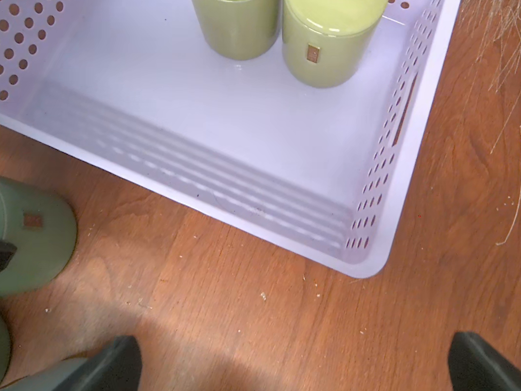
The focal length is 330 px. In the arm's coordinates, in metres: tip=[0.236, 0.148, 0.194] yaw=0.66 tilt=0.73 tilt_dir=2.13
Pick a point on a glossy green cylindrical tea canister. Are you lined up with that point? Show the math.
Glossy green cylindrical tea canister: pixel (47, 235)
Going straight down, the gripper lands at: (280, 296)
Offset right in the image ≈ -0.169 m
Offset up in the image ≈ 0.042 m
Image right, in the arm's axes = (cos(yaw), sin(yaw)) = (cos(0.66), sin(0.66)) = (0.790, 0.613)
Image up, in the arm's axes = (-sin(yaw), cos(yaw)) = (-0.613, 0.790)
Move = offset right × image right + offset up × image up = -0.169 × (0.790, 0.613) + 0.042 × (-0.613, 0.790) = (-0.159, -0.070) m
Goal = tip + move = (0.236, 0.148) + (-0.159, -0.070) = (0.077, 0.078) m
Distance to move = √((-0.159)² + (-0.070)²) = 0.174 m
Lined up (within 0.02 m)? 0.174 ≥ 0.02, so no
